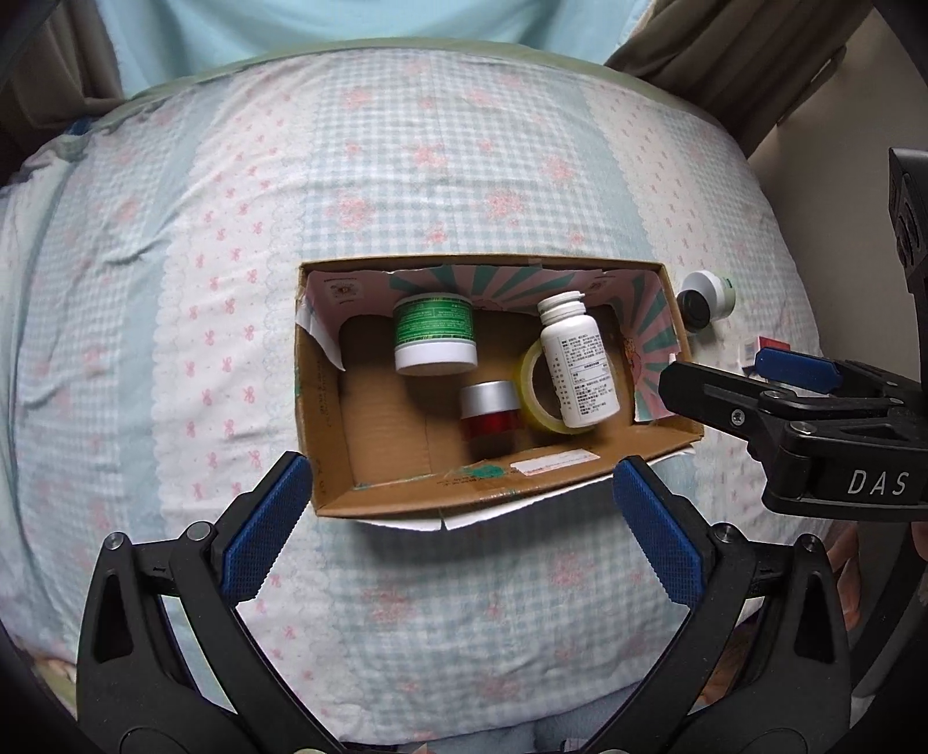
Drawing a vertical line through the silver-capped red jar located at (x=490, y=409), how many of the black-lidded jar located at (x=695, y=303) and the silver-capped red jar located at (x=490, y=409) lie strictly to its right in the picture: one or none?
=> one
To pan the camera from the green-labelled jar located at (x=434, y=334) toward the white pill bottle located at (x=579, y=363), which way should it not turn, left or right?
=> left
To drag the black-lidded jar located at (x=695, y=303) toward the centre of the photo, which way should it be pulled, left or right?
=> left
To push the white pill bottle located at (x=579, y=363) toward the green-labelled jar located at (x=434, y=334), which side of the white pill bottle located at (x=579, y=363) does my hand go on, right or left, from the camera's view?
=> right
